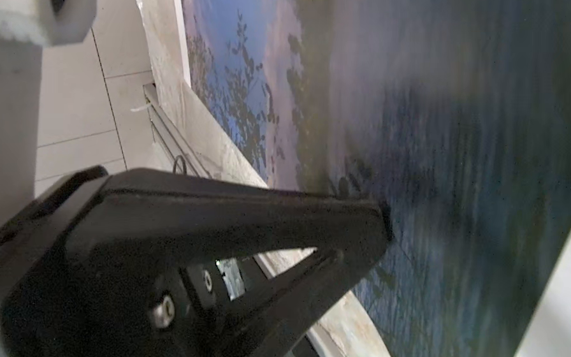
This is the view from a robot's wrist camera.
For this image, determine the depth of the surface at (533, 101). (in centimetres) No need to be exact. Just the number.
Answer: 7
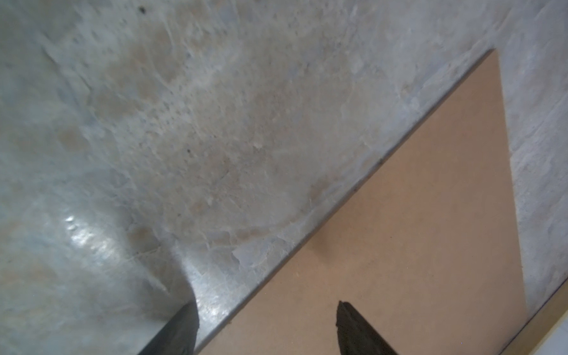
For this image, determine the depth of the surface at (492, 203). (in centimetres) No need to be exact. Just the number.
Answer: 17
